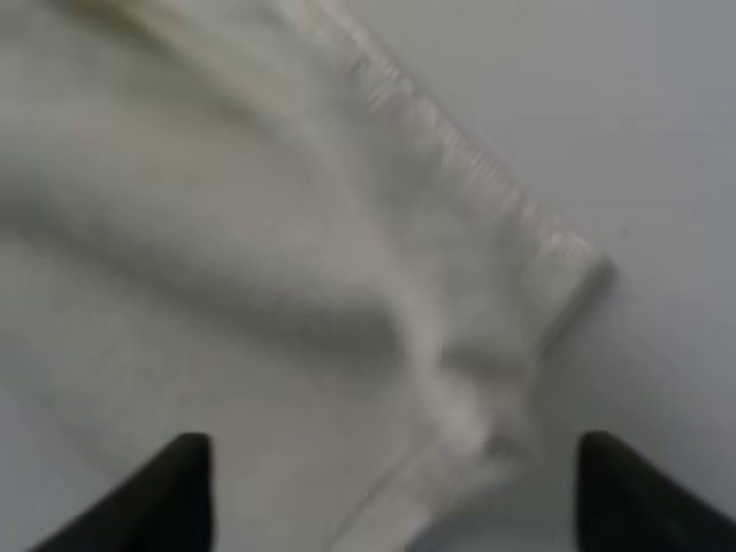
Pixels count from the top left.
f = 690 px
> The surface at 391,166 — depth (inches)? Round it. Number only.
10
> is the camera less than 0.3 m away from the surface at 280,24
yep
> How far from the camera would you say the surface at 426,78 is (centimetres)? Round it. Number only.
26
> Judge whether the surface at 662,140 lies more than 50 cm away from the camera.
nope
